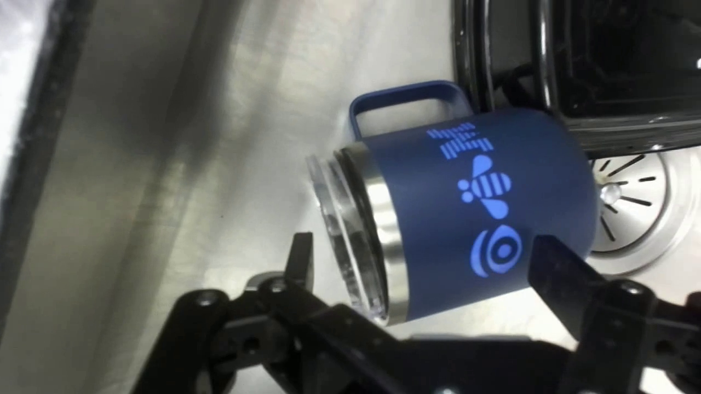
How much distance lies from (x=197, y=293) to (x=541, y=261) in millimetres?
122

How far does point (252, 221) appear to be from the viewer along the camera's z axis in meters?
0.230

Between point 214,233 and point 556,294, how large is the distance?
0.567 ft

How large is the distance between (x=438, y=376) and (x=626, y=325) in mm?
51

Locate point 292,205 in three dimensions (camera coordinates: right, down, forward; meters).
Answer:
(-0.033, 0.004, 0.232)

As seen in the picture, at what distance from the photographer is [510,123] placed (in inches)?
7.10

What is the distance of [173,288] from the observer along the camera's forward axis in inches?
9.02

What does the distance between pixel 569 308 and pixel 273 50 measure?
0.182 m

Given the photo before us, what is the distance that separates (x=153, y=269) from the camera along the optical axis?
22.5 cm

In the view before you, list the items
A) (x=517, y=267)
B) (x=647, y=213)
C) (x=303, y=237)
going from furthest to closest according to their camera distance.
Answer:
(x=647, y=213), (x=517, y=267), (x=303, y=237)

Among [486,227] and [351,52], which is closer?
[486,227]

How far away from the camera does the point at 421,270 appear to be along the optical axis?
6.27 inches

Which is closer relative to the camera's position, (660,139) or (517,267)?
(517,267)

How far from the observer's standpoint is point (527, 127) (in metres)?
0.179

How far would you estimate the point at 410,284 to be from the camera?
160mm

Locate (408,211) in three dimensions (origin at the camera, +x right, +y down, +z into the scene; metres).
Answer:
(0.022, 0.005, 0.156)

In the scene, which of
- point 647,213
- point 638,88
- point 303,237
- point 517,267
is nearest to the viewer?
point 303,237

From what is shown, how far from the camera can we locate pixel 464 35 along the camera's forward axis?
0.218 metres

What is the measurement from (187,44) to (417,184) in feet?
0.454

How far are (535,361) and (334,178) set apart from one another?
10.4 cm

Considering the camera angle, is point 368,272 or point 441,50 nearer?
point 368,272

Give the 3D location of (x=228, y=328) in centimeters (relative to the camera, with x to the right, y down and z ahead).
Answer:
(-3.2, 3.4, 10.4)

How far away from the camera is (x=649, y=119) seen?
213 mm
